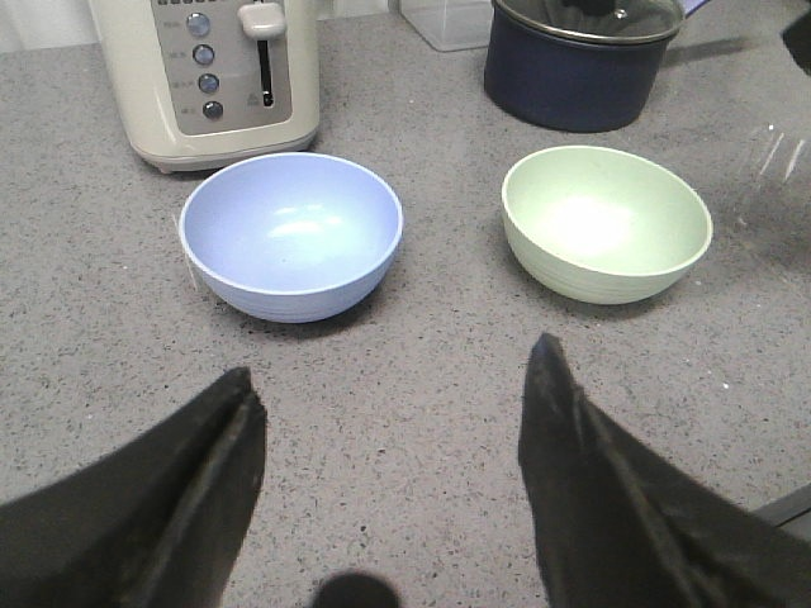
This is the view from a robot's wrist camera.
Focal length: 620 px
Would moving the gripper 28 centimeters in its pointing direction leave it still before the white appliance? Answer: yes
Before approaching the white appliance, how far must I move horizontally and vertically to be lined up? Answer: left: 12.5 centimeters and up: 5.0 centimeters
